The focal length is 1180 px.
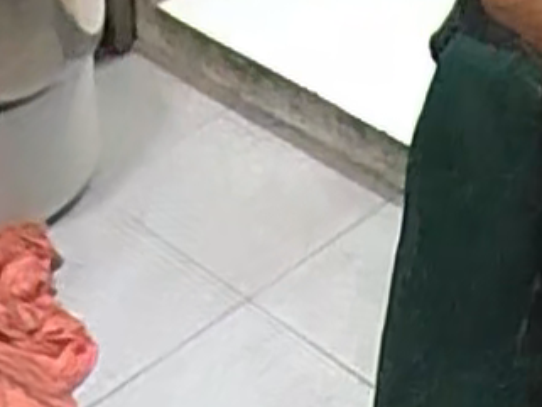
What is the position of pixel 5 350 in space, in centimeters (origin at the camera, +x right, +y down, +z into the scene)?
(-38.9, 21.6, 171.0)

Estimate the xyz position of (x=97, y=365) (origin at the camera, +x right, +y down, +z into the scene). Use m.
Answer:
(-0.259, 0.242, 1.742)

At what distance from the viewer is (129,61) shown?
7.661ft

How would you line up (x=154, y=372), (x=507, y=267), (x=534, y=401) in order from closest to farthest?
(x=507, y=267) < (x=534, y=401) < (x=154, y=372)

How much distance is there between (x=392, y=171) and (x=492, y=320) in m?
1.230

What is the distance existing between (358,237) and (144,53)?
0.698 m

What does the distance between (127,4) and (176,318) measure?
82.6 cm

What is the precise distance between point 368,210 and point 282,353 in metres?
0.268

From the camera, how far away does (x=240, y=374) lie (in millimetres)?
1776

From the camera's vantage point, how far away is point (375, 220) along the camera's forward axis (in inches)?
72.27

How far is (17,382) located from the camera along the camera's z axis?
167.6cm

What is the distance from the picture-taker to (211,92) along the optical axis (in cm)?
224.6

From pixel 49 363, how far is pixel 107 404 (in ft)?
0.334

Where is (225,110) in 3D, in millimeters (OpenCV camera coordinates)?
(-87, -177, 2234)

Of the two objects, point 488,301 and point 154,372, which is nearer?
point 488,301

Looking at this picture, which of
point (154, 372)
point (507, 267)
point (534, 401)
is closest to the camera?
point (507, 267)

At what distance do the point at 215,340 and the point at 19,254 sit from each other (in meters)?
0.331

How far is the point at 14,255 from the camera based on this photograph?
1795 mm

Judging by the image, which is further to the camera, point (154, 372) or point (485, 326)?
point (154, 372)

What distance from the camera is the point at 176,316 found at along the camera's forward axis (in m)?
1.803

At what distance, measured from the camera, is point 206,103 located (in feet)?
7.414

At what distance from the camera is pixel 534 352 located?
80.2 cm

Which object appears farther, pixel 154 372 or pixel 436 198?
pixel 154 372
